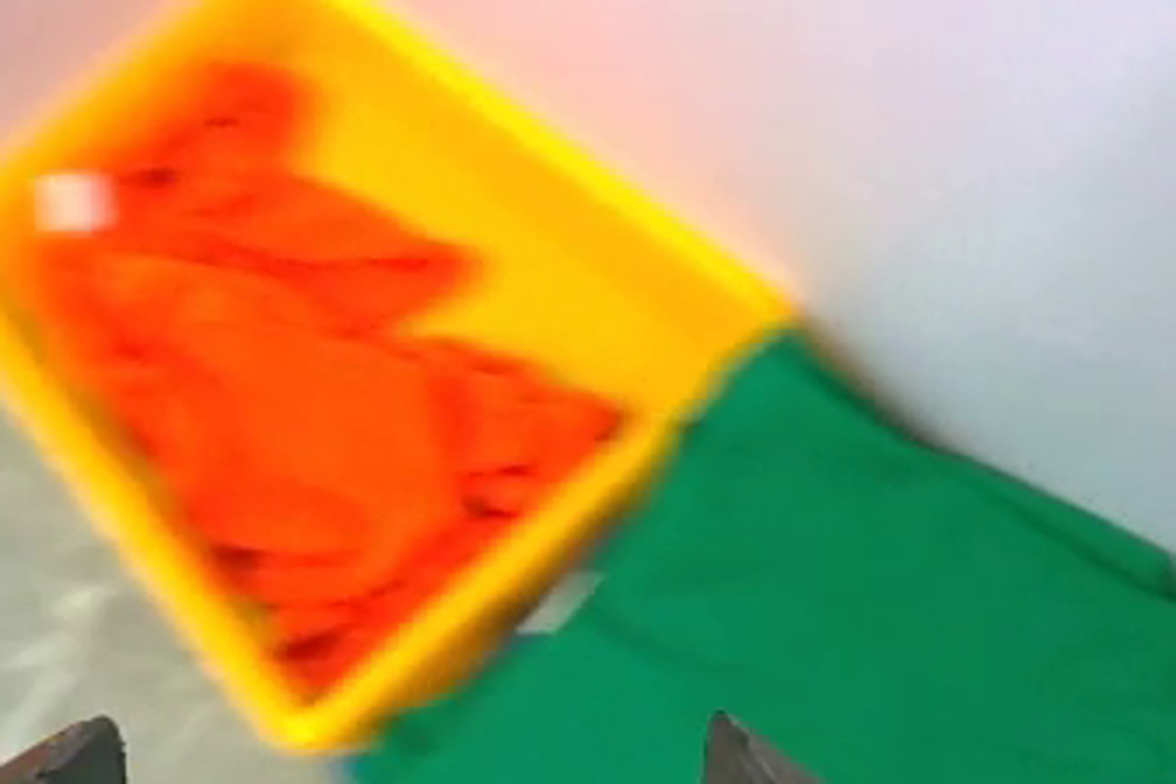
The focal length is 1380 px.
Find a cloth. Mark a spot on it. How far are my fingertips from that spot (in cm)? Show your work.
Where the fingertips would meet: pixel (406, 759), depth ≈ 14.9 cm
Cloth: pixel (337, 453), depth ≈ 56.7 cm
Forward = object depth - fingertip depth = 56.7 - 14.9 = 41.8 cm
Right of the fingertips ≈ -4.3 cm
Down from the fingertips ≈ -7.4 cm
Distance = √(forward² + right² + down²) = √(41.8² + (-4.3)² + (-7.4)²) = 42.7 cm
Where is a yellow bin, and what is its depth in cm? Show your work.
Position in the image: (593, 288)
Opposite edges: (96, 517), (570, 145)
Apparent span = √((570 - 96)² + (517 - 145)²) = 603 px
Real span ≈ 24.8 cm
Distance = focal length × real span / apparent span = 1380 × 24.8 / 603 = 56.8 cm
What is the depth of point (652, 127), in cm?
50.3
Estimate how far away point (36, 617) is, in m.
0.629
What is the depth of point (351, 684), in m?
0.492
